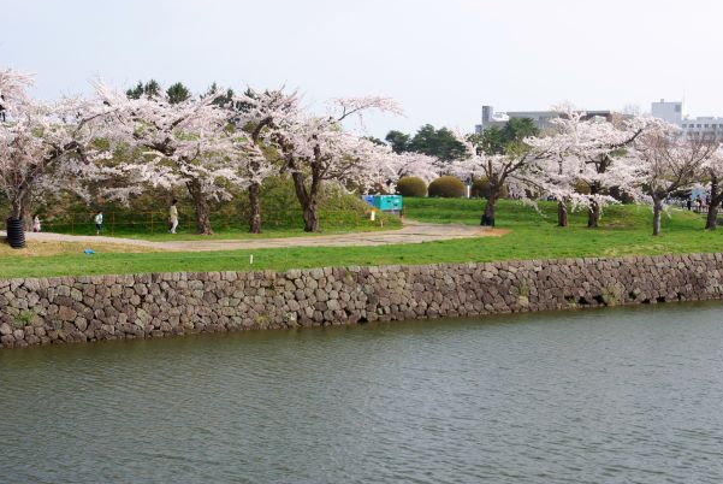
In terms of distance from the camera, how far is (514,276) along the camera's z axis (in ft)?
115

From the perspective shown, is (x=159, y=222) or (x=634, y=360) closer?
(x=634, y=360)

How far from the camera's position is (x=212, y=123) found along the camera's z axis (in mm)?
50487

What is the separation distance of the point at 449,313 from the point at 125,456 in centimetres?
1768

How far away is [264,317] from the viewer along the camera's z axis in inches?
1180

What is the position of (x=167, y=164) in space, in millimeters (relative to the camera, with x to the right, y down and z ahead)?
(-11074, -4437, 52531)

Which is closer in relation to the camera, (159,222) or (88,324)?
(88,324)

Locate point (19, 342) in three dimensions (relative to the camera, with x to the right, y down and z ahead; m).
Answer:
(-9.84, 2.89, 26.49)

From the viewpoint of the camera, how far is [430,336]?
1165 inches

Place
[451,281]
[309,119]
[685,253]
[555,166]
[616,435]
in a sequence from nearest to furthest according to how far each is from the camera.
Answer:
[616,435] < [451,281] < [685,253] < [309,119] < [555,166]

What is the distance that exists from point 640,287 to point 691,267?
10.7 feet

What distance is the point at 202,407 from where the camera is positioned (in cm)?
2094

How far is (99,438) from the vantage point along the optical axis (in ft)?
61.0

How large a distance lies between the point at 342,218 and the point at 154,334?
28.6 m

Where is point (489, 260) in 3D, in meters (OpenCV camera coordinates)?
(4.88, 0.71, 35.14)

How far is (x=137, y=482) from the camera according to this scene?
53.2ft

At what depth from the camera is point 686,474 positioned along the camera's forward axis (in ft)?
55.3

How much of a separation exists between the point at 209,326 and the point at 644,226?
37.7 meters

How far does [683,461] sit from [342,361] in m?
10.5

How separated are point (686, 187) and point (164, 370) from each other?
43720 millimetres

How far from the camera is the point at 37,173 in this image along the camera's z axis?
132 feet

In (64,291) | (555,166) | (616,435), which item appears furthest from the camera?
(555,166)

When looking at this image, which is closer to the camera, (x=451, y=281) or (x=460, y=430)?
(x=460, y=430)
